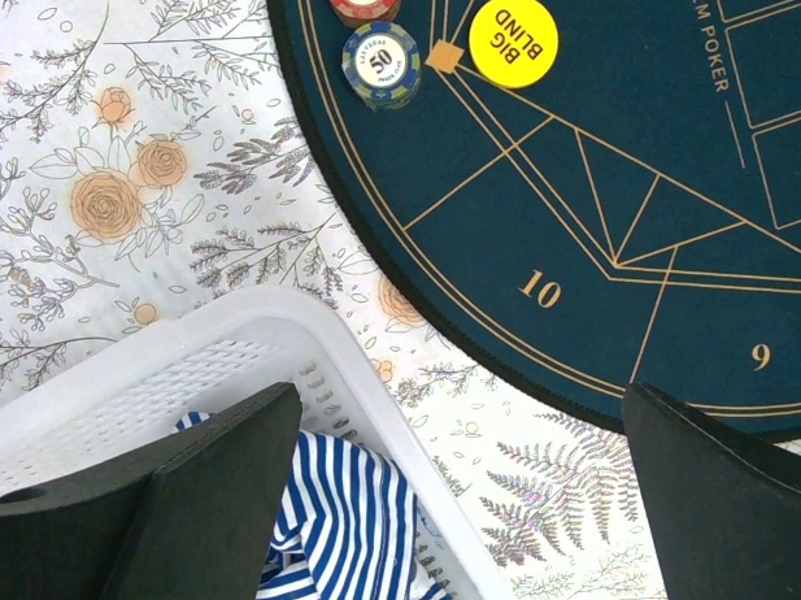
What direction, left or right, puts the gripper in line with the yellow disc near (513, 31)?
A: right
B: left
A
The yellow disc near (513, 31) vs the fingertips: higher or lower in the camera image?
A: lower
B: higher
B
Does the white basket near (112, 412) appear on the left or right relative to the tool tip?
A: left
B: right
A
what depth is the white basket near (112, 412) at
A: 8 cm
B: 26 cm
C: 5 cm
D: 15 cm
B
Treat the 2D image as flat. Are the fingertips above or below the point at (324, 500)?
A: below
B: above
B
